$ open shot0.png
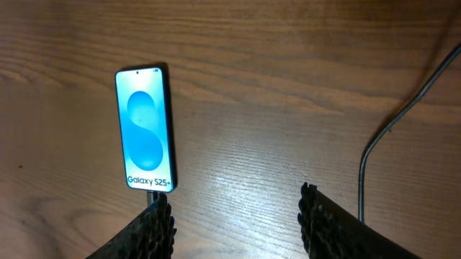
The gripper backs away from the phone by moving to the right.
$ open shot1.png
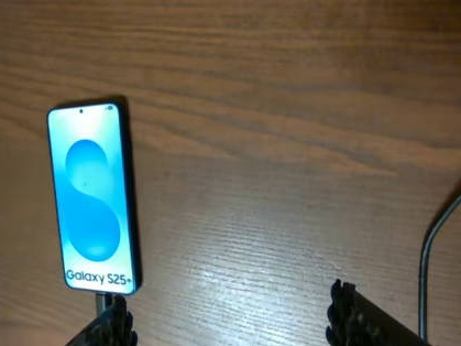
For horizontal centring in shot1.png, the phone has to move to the right.
